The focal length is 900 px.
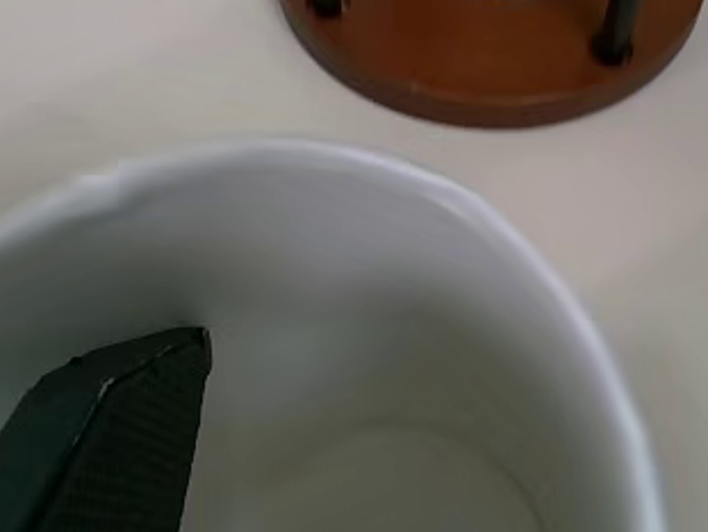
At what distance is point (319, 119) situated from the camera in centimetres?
22.0

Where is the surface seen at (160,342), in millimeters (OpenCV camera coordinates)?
(-20, 8, 94)

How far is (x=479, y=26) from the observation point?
0.218 metres

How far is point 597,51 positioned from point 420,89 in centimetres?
4.2

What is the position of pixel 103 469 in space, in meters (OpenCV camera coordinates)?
(-0.020, 0.016, 0.072)

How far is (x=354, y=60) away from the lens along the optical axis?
216mm

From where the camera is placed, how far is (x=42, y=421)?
0.240 feet

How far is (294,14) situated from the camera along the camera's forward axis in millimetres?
223

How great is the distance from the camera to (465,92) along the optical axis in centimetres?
20.9

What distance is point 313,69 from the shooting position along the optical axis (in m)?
0.227

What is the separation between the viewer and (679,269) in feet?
0.629

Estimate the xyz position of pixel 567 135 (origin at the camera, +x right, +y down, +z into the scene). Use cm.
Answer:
(5.1, -3.1, 21.2)

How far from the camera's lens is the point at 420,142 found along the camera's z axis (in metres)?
0.215
